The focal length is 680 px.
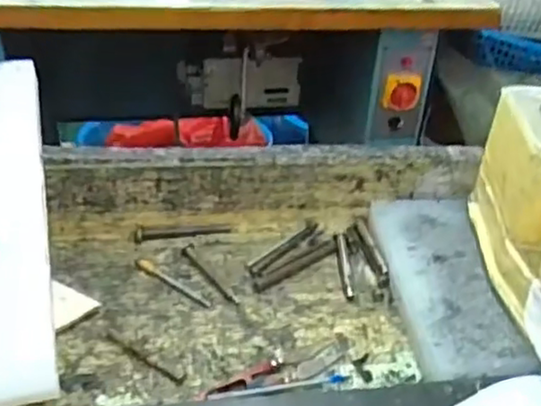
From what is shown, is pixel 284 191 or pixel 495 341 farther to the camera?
pixel 284 191

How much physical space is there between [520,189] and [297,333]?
19.7 centimetres

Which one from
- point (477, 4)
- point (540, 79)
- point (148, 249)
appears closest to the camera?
point (148, 249)

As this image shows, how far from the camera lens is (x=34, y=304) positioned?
0.469 meters

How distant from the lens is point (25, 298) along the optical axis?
1.539 ft

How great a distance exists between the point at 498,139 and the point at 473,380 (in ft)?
0.656

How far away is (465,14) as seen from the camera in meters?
1.239

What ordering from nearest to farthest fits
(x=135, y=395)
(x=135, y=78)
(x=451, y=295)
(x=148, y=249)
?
(x=135, y=395), (x=451, y=295), (x=148, y=249), (x=135, y=78)

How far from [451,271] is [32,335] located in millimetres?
317

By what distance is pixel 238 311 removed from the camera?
528 mm

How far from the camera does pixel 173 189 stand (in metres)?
0.590

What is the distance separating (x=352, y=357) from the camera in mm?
495

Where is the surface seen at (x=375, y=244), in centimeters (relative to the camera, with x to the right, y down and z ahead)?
(9.2, 3.6, 58.8)

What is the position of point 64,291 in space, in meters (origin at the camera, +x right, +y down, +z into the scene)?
(-0.160, 0.069, 0.527)

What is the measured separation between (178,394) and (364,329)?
0.499 ft

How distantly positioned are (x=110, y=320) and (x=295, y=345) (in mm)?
141

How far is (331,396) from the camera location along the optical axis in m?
0.432

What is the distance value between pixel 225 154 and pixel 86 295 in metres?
0.164

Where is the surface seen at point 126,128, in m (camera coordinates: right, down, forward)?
(-0.397, -0.203, 1.864)

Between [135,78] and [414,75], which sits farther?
[135,78]

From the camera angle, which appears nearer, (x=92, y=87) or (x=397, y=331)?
(x=397, y=331)

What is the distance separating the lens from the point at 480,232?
0.565m

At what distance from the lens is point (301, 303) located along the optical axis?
1.779ft
